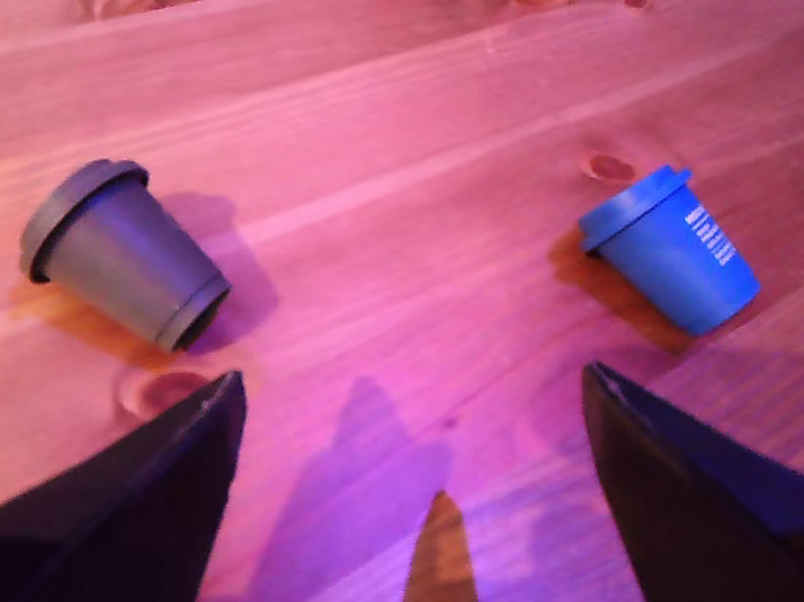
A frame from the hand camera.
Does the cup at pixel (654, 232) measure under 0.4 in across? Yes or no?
No
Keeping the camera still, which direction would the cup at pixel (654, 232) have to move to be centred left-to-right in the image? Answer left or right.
Left
